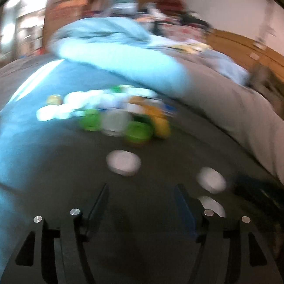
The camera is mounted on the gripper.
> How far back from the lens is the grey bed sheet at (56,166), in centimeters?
13.0 centimeters
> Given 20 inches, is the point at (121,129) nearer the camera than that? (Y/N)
Y
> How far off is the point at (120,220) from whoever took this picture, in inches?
4.2 inches
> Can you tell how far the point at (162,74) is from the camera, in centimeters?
31.3 centimeters
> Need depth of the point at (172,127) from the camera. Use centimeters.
23.2 centimeters
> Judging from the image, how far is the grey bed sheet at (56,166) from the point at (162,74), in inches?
12.3 inches
